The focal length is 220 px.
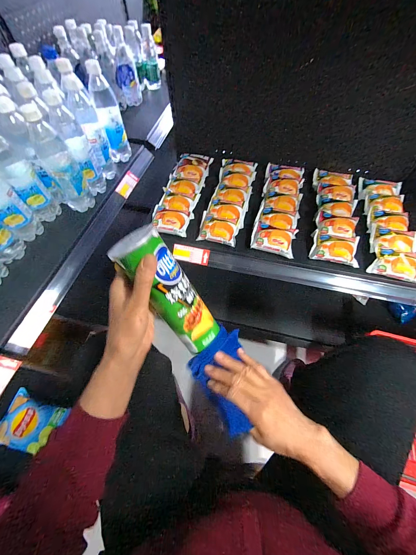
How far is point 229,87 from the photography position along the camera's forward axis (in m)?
0.602

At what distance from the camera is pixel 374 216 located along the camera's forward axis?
581 millimetres

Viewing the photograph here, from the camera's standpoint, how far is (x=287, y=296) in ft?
2.590

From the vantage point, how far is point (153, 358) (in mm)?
400

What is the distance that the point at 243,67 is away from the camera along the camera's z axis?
0.571 metres

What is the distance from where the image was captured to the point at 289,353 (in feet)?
2.731

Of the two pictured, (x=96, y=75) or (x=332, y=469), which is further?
(x=96, y=75)

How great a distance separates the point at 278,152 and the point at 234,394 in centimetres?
68.0

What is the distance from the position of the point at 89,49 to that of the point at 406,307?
134.0 centimetres

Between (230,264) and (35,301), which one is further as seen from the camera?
(230,264)

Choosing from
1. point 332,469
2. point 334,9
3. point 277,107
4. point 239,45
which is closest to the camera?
point 332,469

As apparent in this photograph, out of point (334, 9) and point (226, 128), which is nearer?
point (334, 9)

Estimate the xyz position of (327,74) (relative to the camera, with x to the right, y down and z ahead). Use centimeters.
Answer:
(29.4, -49.9, 54.2)

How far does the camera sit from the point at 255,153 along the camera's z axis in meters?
0.693

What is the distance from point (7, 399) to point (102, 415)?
0.572 m

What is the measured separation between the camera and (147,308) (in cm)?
27.8

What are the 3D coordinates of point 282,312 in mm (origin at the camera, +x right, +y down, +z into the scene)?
(271, 125, 801)

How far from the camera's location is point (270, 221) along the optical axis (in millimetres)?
565

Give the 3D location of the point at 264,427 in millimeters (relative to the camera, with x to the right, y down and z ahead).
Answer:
(77, 203, 300)

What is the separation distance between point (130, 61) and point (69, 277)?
764mm

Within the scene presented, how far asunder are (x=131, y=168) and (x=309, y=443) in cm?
79.8

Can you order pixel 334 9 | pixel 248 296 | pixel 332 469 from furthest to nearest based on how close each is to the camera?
pixel 248 296 > pixel 334 9 > pixel 332 469

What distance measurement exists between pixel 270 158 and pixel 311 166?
12.7cm
